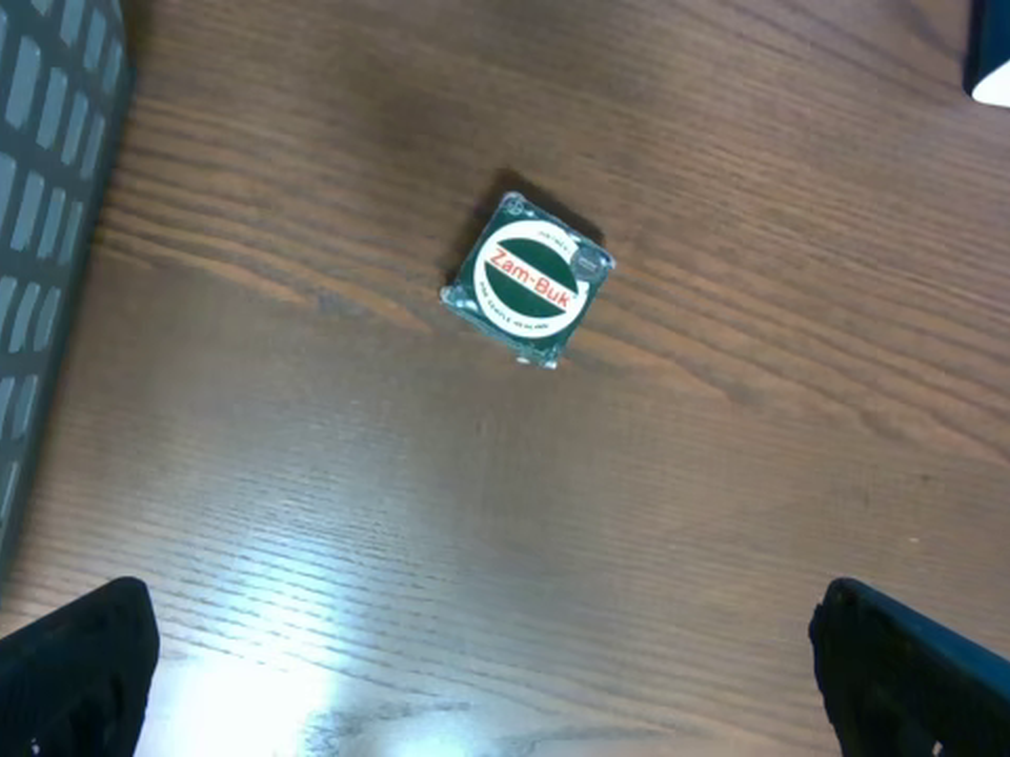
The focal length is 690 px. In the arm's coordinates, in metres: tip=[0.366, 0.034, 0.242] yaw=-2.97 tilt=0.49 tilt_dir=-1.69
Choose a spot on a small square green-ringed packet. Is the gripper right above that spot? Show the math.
Small square green-ringed packet: pixel (537, 270)
Where the gripper would land: (400, 454)
Offset right in the image ≈ 0.062 m
Offset up in the image ≈ 0.090 m
Image right, in the arm's axes = (cos(yaw), sin(yaw)) = (cos(-2.97), sin(-2.97)) = (-0.985, -0.171)
Image up, in the arm's axes = (-sin(yaw), cos(yaw)) = (0.171, -0.985)
Move = offset right × image right + offset up × image up = 0.062 × (-0.985, -0.171) + 0.090 × (0.171, -0.985) = (-0.046, -0.099) m
Target = tip + move = (0.366, 0.034) + (-0.046, -0.099) = (0.320, -0.065) m
Length of the move = √((-0.046)² + (-0.099)²) = 0.109 m
Lined up (within 0.02 m)? 0.109 ≥ 0.02, so no
